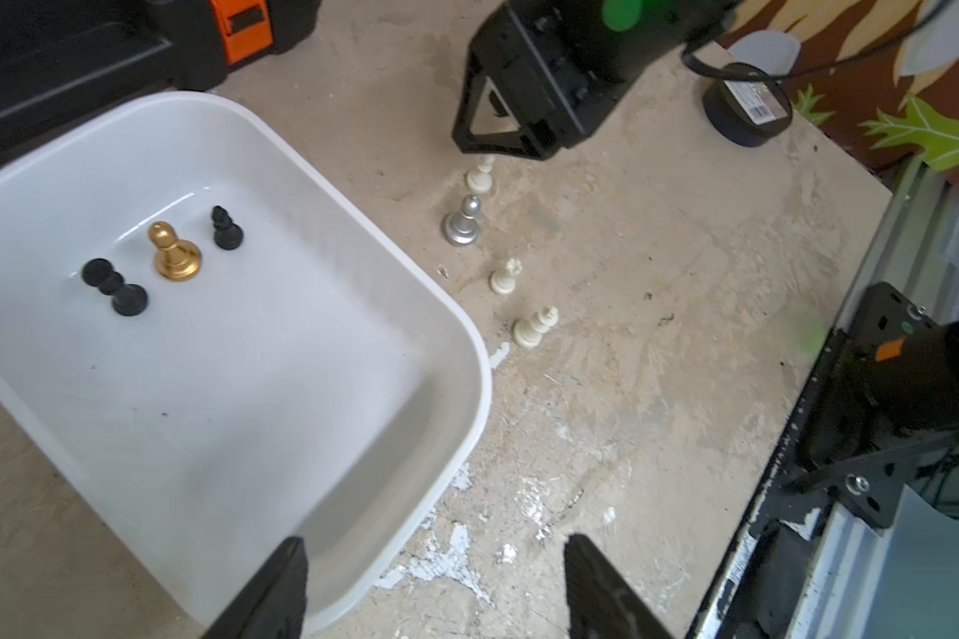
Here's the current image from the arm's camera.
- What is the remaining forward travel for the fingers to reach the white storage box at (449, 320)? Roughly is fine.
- 14 cm
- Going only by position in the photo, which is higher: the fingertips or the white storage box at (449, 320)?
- the white storage box at (449, 320)
